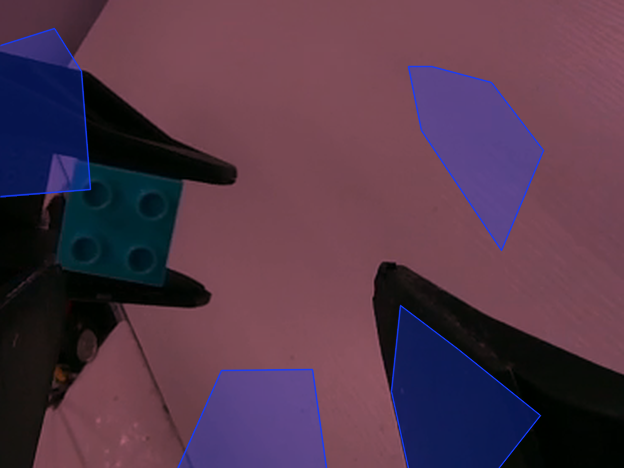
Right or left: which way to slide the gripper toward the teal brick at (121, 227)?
left
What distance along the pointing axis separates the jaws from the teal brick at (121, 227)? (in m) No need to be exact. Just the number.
0.03
